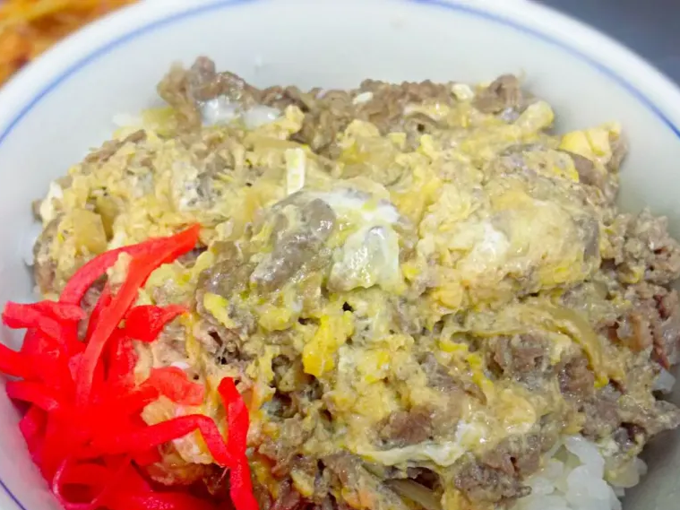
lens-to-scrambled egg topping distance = 19.5 cm.
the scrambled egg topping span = 10.7 cm.
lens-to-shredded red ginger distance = 19.3 cm.
